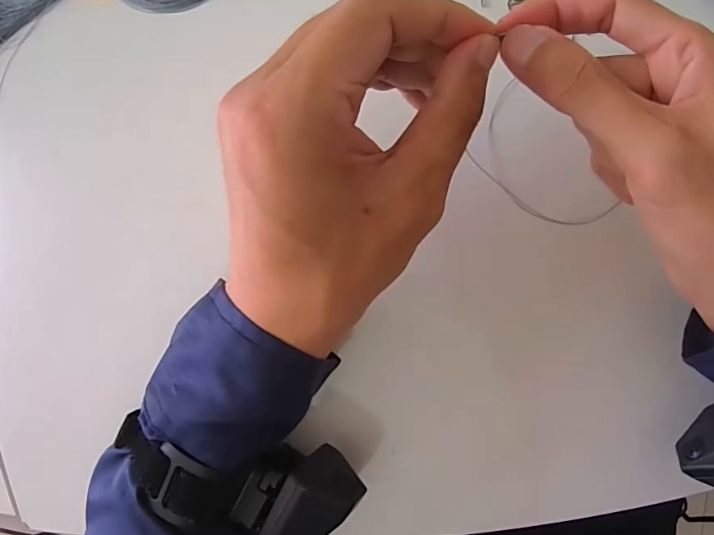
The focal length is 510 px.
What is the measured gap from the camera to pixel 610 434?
0.22 meters

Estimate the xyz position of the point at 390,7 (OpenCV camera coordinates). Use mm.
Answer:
(8, -72, 126)

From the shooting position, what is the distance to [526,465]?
22.2cm

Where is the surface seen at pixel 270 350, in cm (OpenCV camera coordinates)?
(-3.0, 2.8, 17.0)

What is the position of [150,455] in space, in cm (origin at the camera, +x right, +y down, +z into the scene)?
(-8.5, 7.3, 18.2)

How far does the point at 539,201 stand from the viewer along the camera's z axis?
217 mm

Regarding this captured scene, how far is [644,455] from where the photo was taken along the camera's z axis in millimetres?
213

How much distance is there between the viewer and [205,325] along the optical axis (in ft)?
0.59

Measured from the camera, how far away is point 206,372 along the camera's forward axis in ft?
0.57

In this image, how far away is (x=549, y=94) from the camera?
142mm

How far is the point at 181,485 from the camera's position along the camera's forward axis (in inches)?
7.03

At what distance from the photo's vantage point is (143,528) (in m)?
0.18
